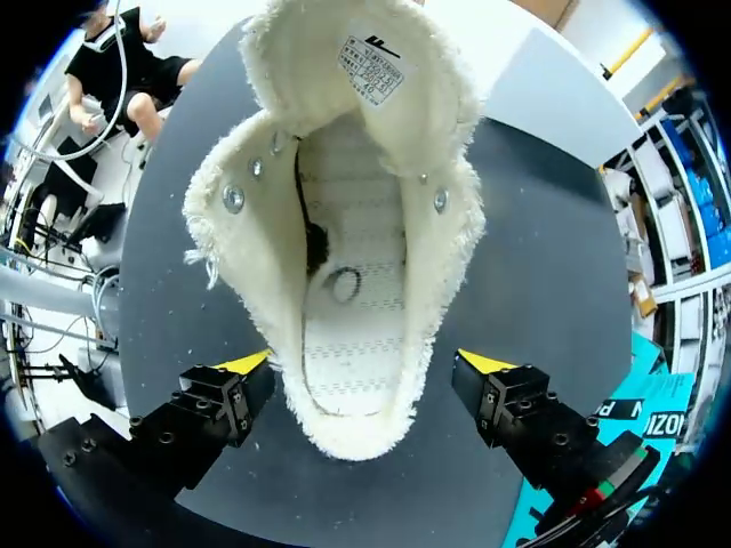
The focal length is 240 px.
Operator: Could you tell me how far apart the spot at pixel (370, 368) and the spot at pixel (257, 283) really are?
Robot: Looks like 8.9 centimetres.
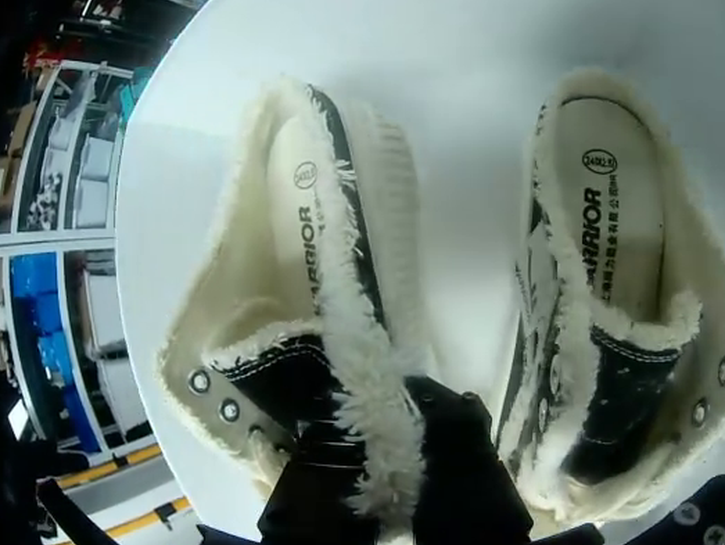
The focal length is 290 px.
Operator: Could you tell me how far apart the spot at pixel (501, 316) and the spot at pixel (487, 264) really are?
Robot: Looks like 3.1 centimetres.
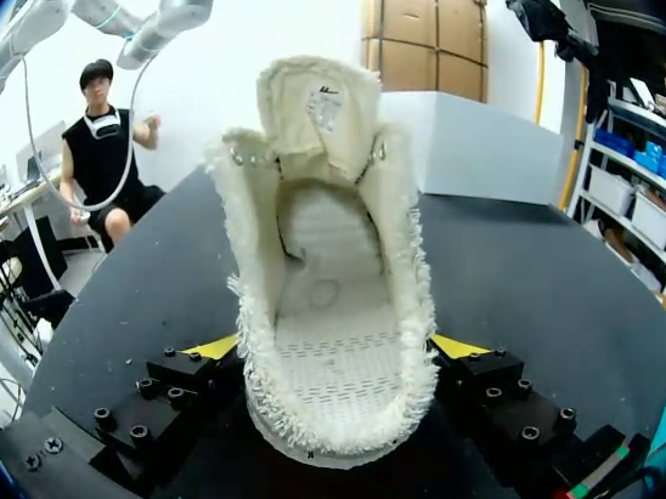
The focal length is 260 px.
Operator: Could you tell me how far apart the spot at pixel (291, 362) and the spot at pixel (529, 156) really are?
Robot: Looks like 44.1 centimetres.
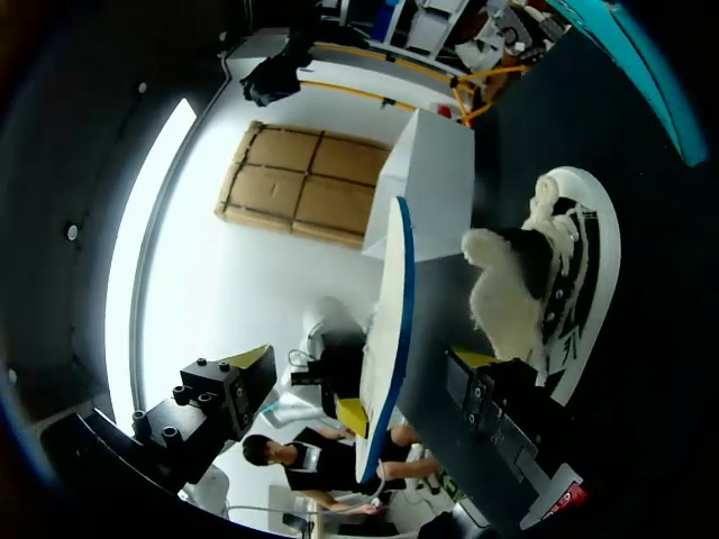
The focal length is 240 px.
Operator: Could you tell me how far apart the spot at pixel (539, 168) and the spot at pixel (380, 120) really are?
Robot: Looks like 184.4 centimetres.
